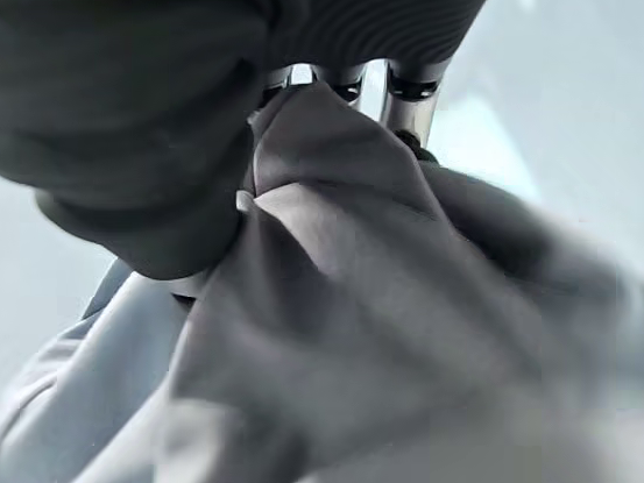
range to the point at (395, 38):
2.5 in.
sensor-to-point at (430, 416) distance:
3.2 in.
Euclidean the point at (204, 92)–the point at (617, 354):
5.0 in.
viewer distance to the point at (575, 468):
3.3 in.
